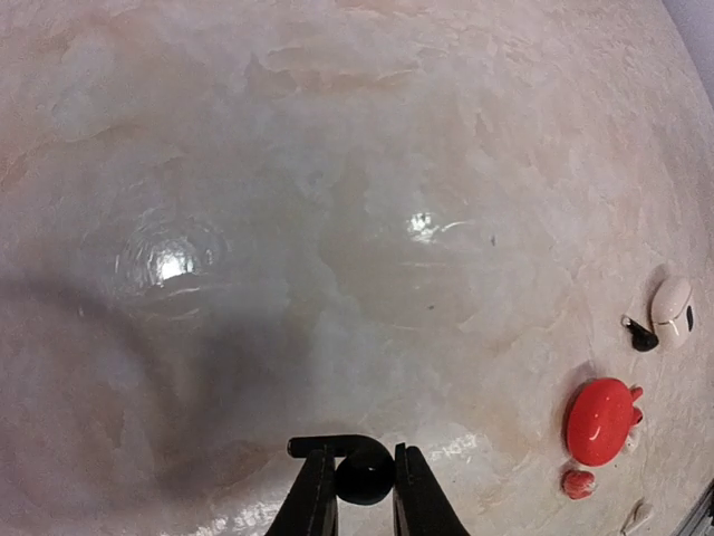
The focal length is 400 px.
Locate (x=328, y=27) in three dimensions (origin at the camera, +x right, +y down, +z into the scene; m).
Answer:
(-0.013, -0.110, 0.156)

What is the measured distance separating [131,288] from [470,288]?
132 millimetres

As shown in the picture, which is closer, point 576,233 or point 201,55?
point 201,55

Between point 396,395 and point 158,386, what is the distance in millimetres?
86

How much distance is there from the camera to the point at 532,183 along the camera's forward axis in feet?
0.615

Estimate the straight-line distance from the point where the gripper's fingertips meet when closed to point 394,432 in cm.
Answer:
5.2

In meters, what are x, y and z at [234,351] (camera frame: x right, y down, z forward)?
(-0.041, 0.028, 0.126)

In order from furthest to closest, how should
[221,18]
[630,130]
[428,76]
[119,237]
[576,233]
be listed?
[630,130] → [576,233] → [428,76] → [221,18] → [119,237]

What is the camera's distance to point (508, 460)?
161mm

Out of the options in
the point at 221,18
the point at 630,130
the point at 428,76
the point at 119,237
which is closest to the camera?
the point at 119,237

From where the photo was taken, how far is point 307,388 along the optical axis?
0.438ft

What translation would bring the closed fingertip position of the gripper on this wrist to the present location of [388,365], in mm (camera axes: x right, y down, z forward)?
(10, -14, 51)

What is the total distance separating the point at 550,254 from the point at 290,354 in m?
0.137

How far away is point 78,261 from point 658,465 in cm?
37.6

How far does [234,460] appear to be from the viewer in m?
0.121

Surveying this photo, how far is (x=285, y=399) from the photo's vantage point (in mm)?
130

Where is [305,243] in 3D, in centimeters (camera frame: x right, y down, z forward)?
(-1.9, -0.9, 14.0)

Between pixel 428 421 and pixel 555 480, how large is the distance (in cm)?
9.5

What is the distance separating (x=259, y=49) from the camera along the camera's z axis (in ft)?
0.470

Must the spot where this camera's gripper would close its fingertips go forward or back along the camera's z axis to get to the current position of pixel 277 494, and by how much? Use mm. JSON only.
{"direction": "forward", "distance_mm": 29}

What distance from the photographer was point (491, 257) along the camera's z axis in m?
0.170

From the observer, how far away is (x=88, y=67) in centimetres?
11.6

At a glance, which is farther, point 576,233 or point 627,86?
point 627,86

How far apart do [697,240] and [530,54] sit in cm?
24.8

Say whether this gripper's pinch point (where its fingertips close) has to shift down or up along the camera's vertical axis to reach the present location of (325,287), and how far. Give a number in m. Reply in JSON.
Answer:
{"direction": "up", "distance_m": 0.044}

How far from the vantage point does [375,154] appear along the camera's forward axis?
155 millimetres

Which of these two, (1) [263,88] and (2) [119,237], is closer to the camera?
(2) [119,237]
